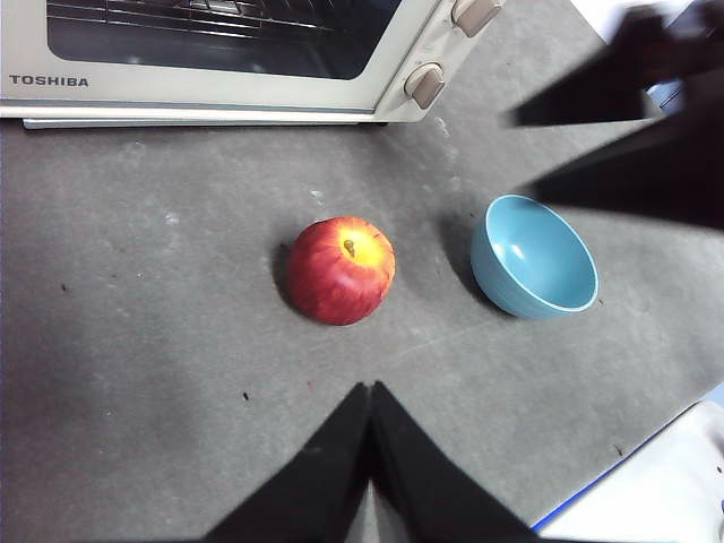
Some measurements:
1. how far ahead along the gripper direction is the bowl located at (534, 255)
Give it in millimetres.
375 millimetres
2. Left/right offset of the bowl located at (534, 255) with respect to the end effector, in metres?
right: 0.160 metres
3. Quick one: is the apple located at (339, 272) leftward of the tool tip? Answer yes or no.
yes
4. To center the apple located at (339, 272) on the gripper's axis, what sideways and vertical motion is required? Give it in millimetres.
left: 21 millimetres and down: 46 millimetres
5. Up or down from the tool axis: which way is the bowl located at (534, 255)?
down
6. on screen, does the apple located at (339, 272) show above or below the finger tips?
above
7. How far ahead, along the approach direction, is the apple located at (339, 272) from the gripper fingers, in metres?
0.209 metres
